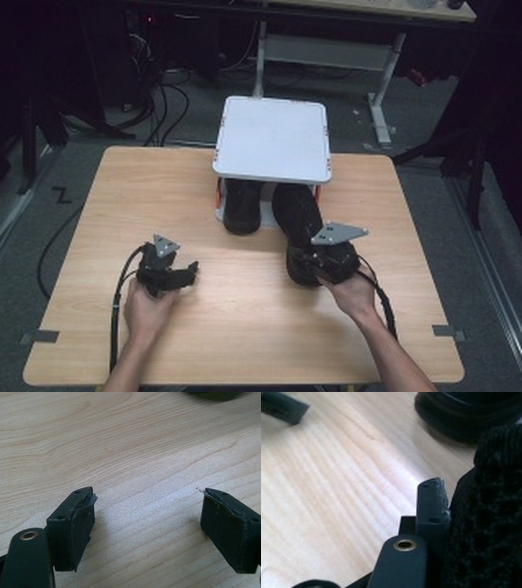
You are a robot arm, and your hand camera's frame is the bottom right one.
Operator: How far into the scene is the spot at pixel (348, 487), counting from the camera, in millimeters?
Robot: About 235 millimeters from the camera.
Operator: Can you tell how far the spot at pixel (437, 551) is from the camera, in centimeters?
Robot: Estimated at 8.4 centimeters.
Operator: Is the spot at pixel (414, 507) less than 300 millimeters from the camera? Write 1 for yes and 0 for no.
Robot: 1
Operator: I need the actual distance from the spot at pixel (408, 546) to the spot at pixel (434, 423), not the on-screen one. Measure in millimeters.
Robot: Around 174 millimeters, point to point.
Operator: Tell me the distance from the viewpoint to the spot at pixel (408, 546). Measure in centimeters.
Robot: I'd say 7.9 centimeters.
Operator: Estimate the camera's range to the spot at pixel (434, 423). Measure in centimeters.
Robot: About 23.3 centimeters.
